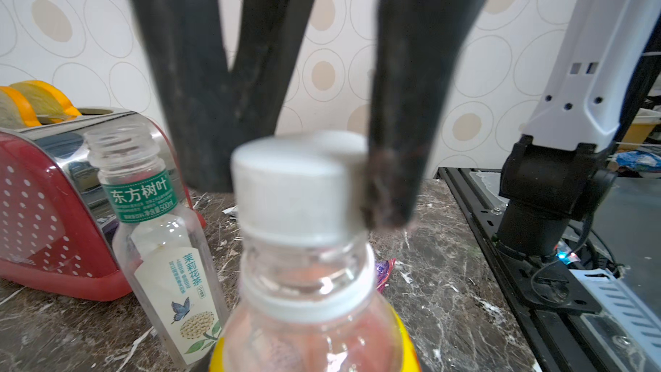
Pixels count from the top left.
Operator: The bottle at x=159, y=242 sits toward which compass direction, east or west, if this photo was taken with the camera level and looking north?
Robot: West.
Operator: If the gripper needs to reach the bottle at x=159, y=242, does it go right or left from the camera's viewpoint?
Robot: Left.
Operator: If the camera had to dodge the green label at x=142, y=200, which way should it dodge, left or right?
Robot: Right.
